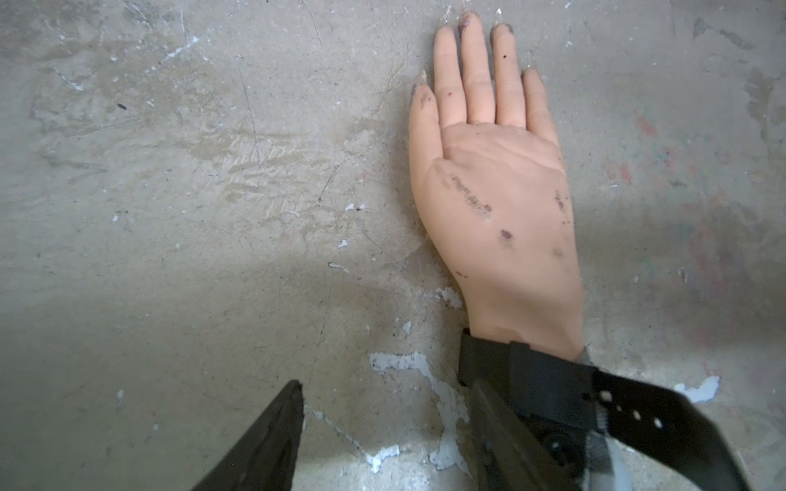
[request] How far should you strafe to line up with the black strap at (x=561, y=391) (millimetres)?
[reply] Right 62 mm.
